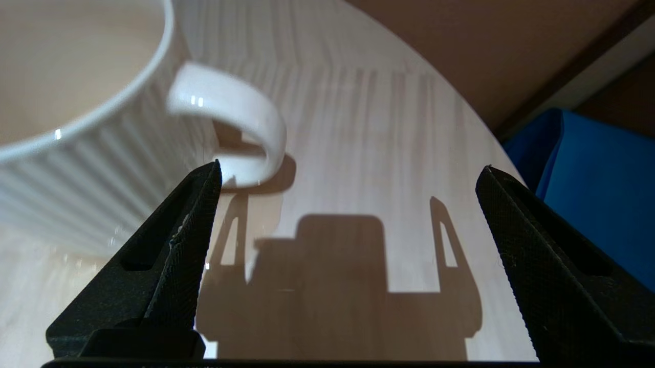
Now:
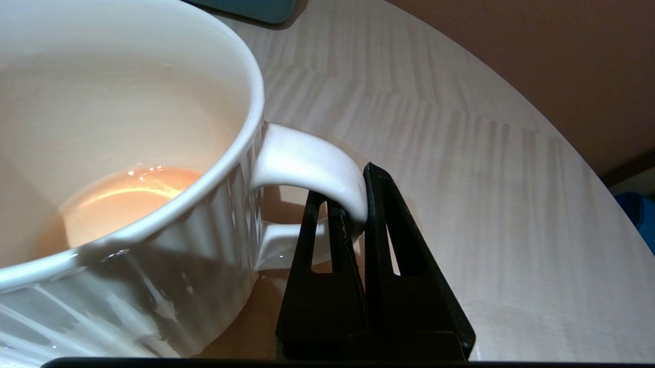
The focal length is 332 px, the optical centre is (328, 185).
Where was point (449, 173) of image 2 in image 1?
[308, 136]
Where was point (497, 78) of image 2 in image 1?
[368, 23]
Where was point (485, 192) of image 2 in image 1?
[347, 148]
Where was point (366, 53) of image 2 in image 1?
[219, 26]
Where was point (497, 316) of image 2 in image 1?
[353, 269]
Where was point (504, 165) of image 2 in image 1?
[370, 115]
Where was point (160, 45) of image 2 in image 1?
out of view
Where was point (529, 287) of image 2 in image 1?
[388, 234]
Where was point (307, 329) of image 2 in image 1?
on the gripper
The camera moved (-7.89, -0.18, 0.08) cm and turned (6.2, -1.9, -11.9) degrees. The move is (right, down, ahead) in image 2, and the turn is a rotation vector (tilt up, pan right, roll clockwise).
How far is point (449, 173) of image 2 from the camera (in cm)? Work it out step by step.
Match in image 1: (308, 136)
Lens distortion: small
Corrected for the turn = (308, 136) rotated by (-6.2, 1.9, 11.9) degrees = (326, 170)
Parallax in x = 326 − 449 = -123 px
Pixels from centre = 326 − 328 = -2 px
Depth = (focal length × move right − pixels from centre × move ahead) / parallax = (332 × (-7.89) − (-2) × 0.08) / (-123) = (-2619.48 − (-0.16)) / (-123) = -2619.32 / (-123) = 21.3 cm
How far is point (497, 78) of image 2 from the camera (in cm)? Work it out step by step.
Match in image 1: (368, 23)
Lens distortion: small
Corrected for the turn = (368, 23) rotated by (-6.2, 1.9, 11.9) degrees = (405, 77)
Parallax in x = 405 − 497 = -92 px
Pixels from centre = 405 − 328 = 77 px
Depth = (focal length × move right − pixels from centre × move ahead) / parallax = (332 × (-7.89) − 77 × 0.08) / (-92) = (-2619.48 − 6.16) / (-92) = -2625.64 / (-92) = 28.5 cm
